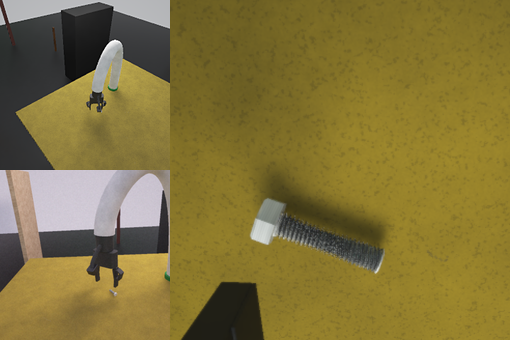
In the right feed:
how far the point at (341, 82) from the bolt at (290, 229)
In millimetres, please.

45mm.

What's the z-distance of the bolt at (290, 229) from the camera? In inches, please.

5.5in.

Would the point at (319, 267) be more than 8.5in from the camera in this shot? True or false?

False.

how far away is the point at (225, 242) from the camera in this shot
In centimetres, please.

15.6cm.

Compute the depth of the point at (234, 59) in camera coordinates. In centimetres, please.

12.9cm.

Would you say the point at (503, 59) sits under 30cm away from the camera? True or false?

True.

